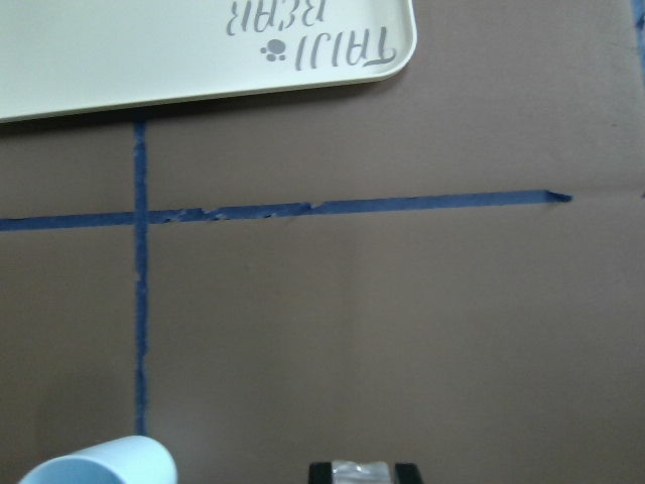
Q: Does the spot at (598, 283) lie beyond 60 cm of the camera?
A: No
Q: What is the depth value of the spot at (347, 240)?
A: 34.6 cm
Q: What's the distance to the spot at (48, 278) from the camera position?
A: 34.8 cm
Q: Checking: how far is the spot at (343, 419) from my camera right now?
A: 32.8 cm
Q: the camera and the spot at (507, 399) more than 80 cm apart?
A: No
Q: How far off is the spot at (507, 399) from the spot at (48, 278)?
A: 34.6 cm
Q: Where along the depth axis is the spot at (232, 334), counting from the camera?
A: 33.9 cm
